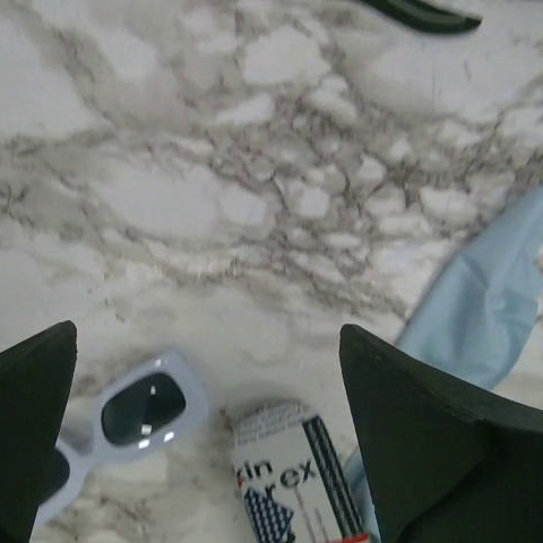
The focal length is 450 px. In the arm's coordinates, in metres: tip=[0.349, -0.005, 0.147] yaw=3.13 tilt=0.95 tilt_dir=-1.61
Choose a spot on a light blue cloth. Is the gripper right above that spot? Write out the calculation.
Light blue cloth: pixel (471, 325)
Going straight down, the gripper lands at: (209, 322)
Offset right in the picture ≈ 0.161 m
Offset up in the picture ≈ -0.002 m
Picture right, in the arm's axes = (cos(yaw), sin(yaw)) = (cos(3.13), sin(3.13)) = (-1.000, 0.012)
Picture up, in the arm's axes = (-sin(yaw), cos(yaw)) = (-0.012, -1.000)
Move = offset right × picture right + offset up × picture up = 0.161 × (-1.000, 0.012) + (-0.002) × (-0.012, -1.000) = (-0.161, 0.004) m
New position = tip + move = (0.349, -0.005) + (-0.161, 0.004) = (0.188, -0.001) m
Length of the move = √((-0.161)² + 0.004²) = 0.161 m
Lined up (within 0.02 m)? 0.161 ≥ 0.02, so no
